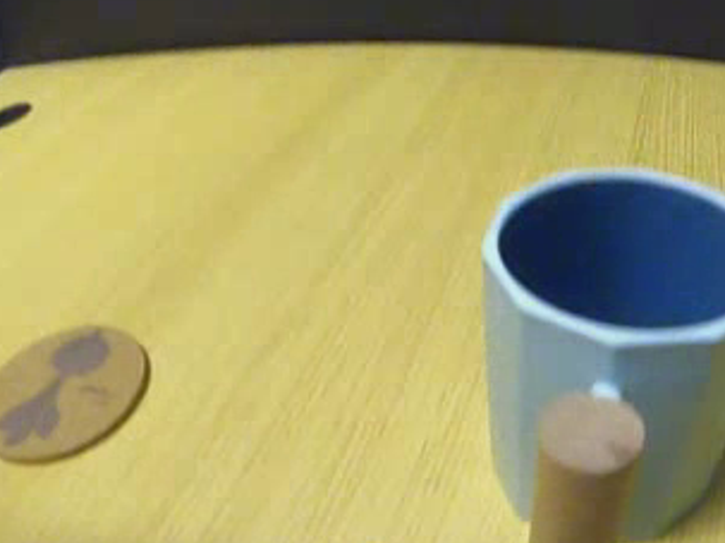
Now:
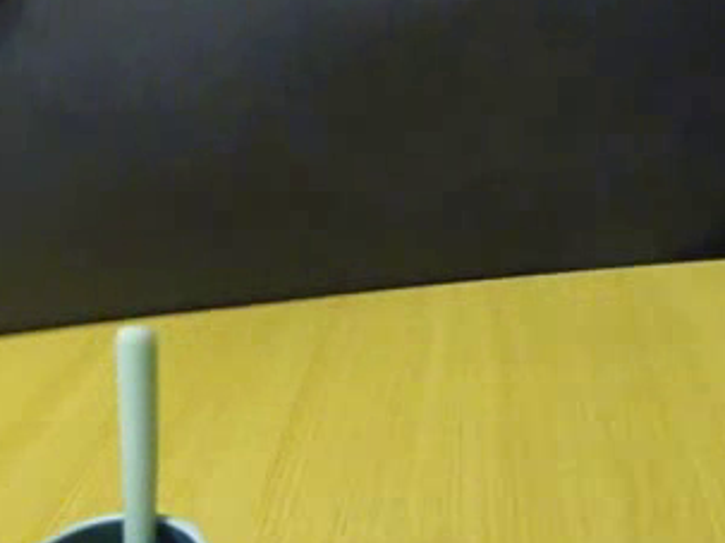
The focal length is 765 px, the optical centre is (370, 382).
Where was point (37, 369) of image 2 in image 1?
[313, 80]
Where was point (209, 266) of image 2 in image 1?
[529, 13]
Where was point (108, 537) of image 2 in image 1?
[610, 191]
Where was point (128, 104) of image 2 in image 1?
out of view
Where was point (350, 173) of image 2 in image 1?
out of view
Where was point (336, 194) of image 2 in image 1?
out of view
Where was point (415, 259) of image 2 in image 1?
out of view
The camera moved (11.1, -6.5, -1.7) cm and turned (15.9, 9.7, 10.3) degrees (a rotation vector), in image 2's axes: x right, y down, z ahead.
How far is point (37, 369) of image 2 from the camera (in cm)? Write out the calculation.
Match in image 1: (313, 80)
Lens distortion: too large to triangulate
Depth ≈ 58.3 cm
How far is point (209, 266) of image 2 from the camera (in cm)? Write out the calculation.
Match in image 1: (529, 13)
Lens distortion: too large to triangulate
Depth ≈ 59.9 cm
